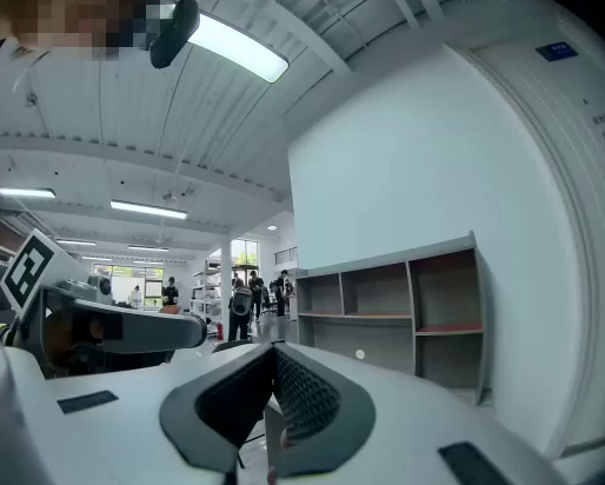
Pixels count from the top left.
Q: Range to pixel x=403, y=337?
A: 2.4 ft.
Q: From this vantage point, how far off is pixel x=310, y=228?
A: 4.0 ft.
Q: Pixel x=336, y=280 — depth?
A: 3.4 ft.
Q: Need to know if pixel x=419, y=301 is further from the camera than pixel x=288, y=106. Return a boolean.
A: False
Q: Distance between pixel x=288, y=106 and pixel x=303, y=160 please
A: 2.6 ft.
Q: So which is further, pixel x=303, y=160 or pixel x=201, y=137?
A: Pixel x=201, y=137.
